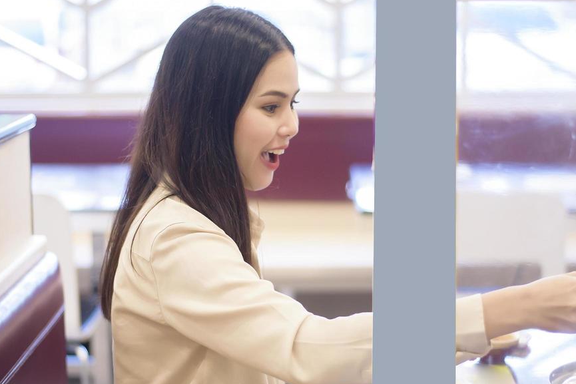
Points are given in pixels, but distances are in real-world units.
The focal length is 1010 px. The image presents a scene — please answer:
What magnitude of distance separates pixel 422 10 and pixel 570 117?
44 centimetres

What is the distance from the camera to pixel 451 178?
0.92 metres

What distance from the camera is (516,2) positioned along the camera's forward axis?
1162 millimetres

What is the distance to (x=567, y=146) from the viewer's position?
4.24ft

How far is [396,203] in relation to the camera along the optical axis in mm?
923

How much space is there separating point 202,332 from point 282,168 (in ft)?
9.07

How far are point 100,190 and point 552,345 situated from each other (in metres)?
2.29

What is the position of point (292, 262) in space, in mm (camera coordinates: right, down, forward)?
(16, 246, 3522)

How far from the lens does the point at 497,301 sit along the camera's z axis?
1074mm

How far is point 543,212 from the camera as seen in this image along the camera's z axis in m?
1.32

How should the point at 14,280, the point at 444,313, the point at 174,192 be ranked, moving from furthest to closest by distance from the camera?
the point at 14,280 → the point at 174,192 → the point at 444,313

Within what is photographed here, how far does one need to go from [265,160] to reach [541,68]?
1.46 ft

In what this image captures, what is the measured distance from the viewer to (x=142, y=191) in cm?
153

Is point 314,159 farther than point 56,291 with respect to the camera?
Yes

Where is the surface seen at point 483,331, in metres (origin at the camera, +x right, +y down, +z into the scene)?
(0.20, 0.15, 1.06)

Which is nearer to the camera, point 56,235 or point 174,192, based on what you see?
point 174,192

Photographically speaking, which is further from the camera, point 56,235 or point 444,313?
point 56,235

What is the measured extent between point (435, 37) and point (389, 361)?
0.30m

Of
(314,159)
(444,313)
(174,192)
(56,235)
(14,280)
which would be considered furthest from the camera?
(314,159)

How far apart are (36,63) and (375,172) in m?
3.47

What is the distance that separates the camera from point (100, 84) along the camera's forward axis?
419 cm

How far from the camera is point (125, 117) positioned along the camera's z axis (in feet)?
13.1

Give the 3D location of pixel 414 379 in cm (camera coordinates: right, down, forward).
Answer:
(12, 17, 93)
